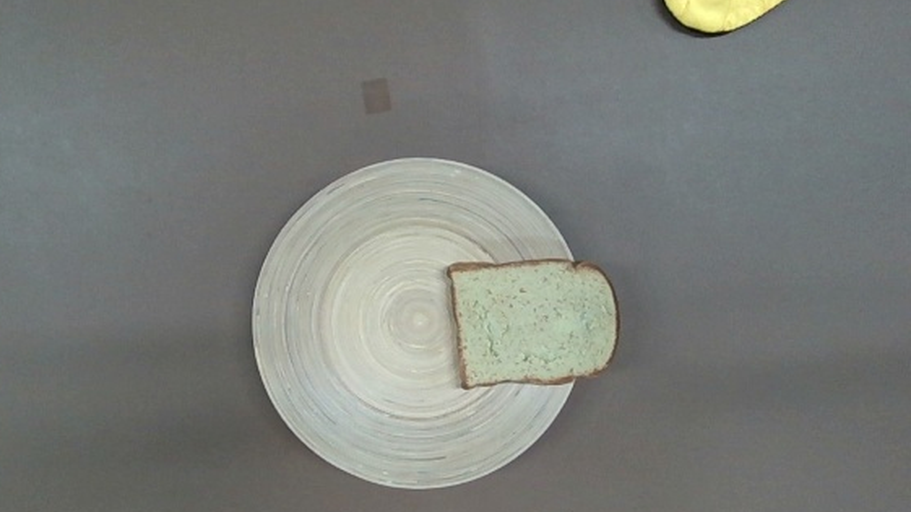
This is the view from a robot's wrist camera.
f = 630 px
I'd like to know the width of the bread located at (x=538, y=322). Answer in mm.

140 millimetres.

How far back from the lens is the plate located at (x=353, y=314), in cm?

59.5 centimetres.

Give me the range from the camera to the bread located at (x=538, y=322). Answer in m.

0.550 metres.

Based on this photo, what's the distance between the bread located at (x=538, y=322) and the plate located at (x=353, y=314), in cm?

17.1 centimetres.

